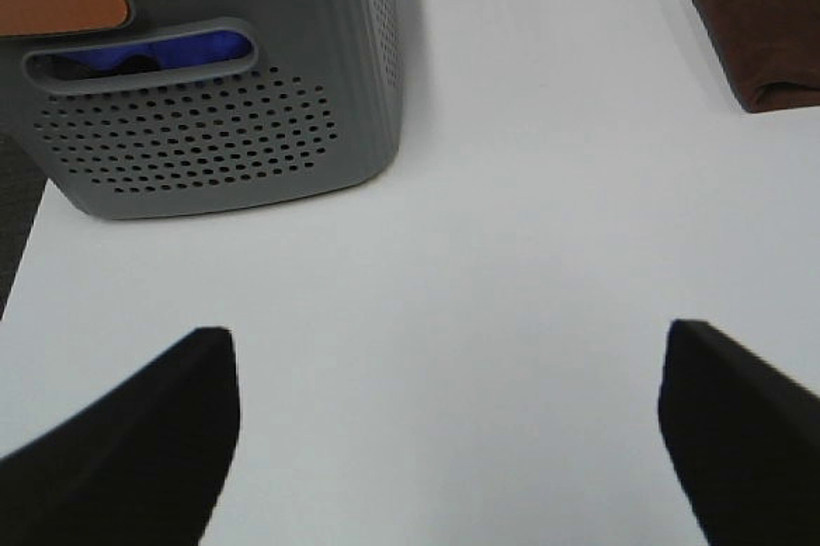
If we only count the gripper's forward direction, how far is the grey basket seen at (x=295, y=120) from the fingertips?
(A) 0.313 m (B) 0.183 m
(A) 0.313 m
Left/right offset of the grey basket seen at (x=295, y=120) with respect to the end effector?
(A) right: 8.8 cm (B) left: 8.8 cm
(B) left: 8.8 cm
